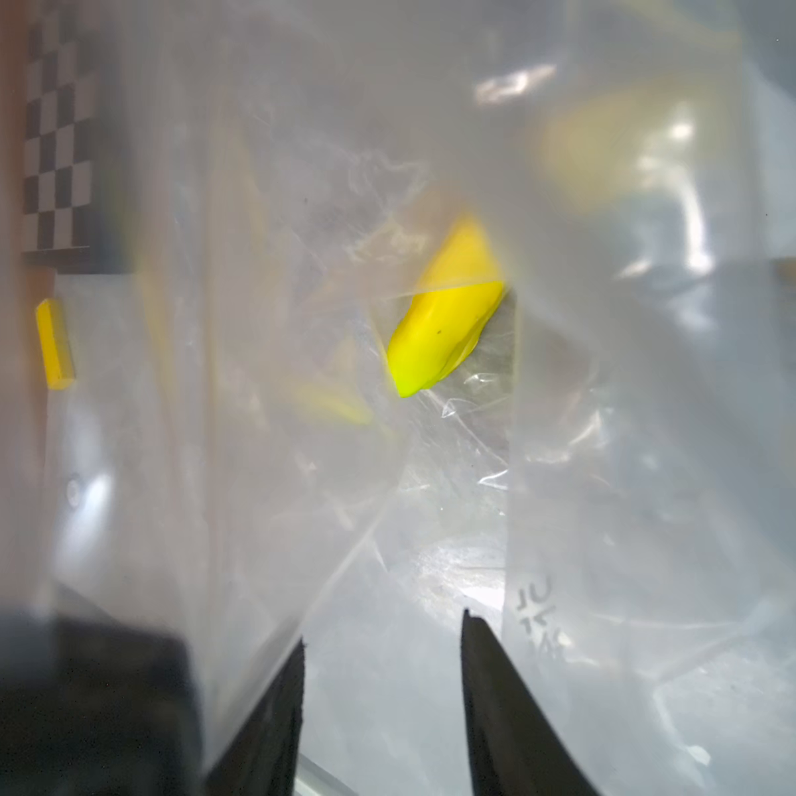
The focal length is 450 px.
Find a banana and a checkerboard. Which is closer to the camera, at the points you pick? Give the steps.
Banana: pixel (439, 330), depth: about 21.3 cm
Checkerboard: pixel (59, 225), depth: about 43.3 cm
Comparison: 21.3 < 43.3
Closer to the camera: banana
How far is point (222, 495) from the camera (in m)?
0.370
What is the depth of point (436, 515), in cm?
27.3
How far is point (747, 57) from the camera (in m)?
0.196
